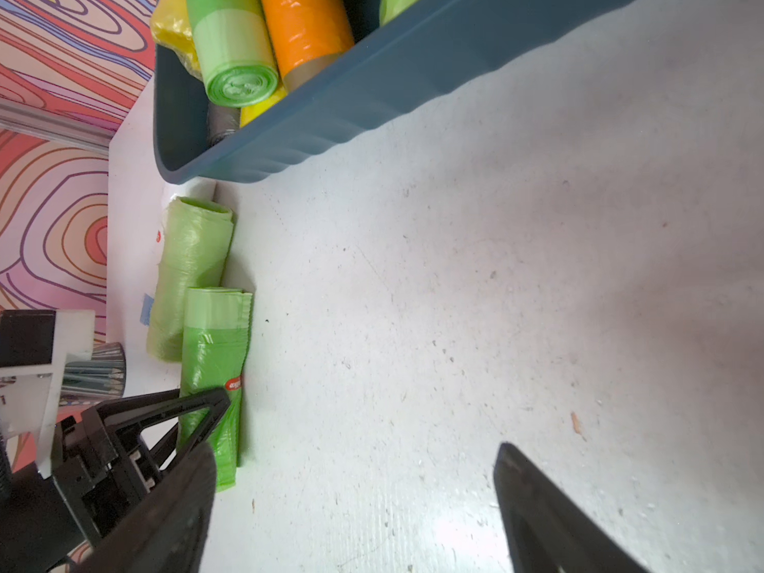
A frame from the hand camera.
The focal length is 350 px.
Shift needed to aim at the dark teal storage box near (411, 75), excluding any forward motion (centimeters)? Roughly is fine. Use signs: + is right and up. [2, 9]
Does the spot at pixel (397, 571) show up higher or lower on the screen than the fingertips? lower
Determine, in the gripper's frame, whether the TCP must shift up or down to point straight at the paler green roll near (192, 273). down
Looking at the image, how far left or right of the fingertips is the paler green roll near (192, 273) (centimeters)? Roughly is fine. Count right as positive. -14
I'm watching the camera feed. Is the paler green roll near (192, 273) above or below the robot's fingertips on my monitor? above
